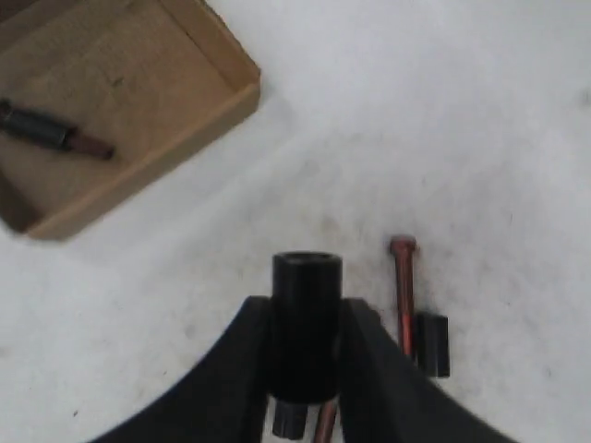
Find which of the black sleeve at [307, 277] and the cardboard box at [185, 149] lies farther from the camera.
The cardboard box.
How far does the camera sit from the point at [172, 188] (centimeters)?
Approximately 28.4 centimeters.
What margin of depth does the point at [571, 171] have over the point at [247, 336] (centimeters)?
Approximately 21.6 centimeters.
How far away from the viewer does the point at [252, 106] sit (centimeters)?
Approximately 28.3 centimeters.
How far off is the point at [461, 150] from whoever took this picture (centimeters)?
Approximately 30.5 centimeters.
